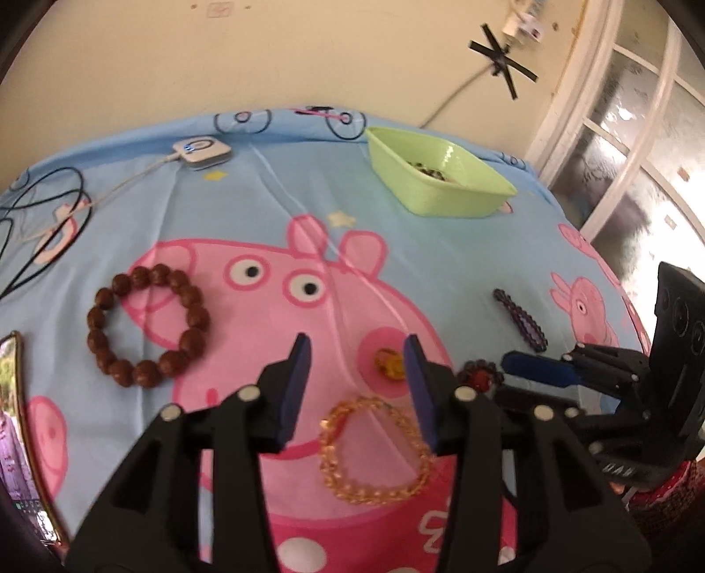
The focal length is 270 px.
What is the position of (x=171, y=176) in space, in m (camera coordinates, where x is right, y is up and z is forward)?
(-0.211, 0.117, 0.242)

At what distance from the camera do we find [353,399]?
0.473 feet

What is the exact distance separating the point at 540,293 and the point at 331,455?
26.8 cm

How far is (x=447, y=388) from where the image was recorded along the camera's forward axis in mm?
82

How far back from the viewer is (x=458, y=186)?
0.244 meters

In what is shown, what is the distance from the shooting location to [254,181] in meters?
0.264

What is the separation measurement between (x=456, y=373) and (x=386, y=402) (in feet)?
0.185

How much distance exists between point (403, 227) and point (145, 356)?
246 millimetres

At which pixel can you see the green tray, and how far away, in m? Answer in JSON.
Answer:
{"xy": [441, 199], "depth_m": 0.265}

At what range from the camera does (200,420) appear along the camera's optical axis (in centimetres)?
6.8

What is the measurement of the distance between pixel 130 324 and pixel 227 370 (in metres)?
0.079

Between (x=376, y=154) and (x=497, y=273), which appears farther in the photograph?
(x=376, y=154)

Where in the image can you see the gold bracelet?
[375, 498]

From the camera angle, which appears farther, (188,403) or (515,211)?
(515,211)

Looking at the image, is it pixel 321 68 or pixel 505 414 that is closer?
pixel 505 414

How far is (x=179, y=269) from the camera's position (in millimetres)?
171

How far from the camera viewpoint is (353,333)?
17.3 cm

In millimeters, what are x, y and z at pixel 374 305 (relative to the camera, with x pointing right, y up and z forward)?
(13, -18, 193)

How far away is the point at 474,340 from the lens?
19.1 cm
